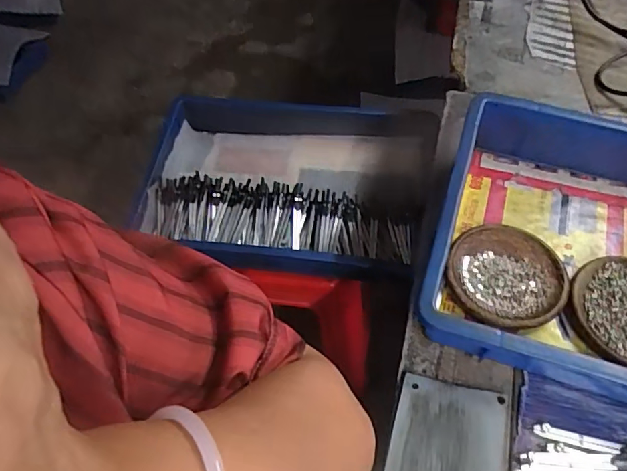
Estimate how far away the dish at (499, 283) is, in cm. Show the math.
Opposite edges: (445, 278), (569, 278)
Actual span ≈ 12.6 cm
Span in pixels = 569 − 445 = 124 px
Focal length ≈ 490 px
Depth = focal length × actual span / span in pixels = 490 × 12.6 / 124 = 49.8 cm
